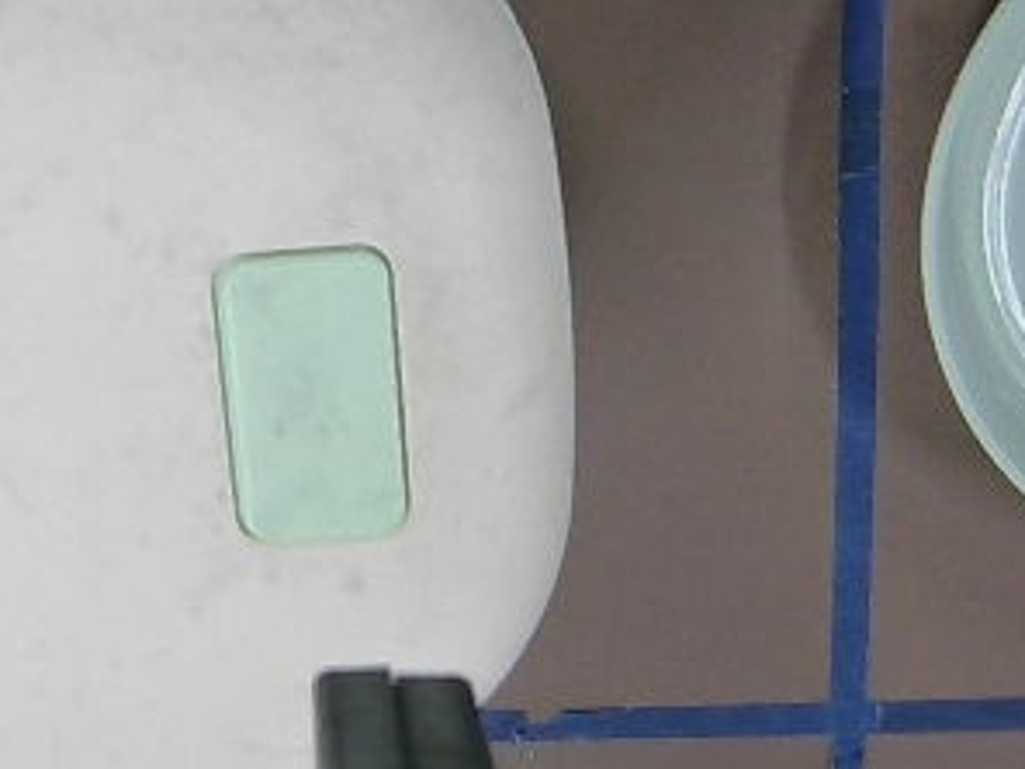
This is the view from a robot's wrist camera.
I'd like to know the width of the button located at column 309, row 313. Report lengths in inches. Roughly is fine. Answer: roughly 1 inch
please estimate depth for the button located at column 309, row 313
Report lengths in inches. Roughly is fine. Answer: roughly 9 inches
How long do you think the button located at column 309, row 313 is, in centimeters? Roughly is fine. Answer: roughly 5 centimeters
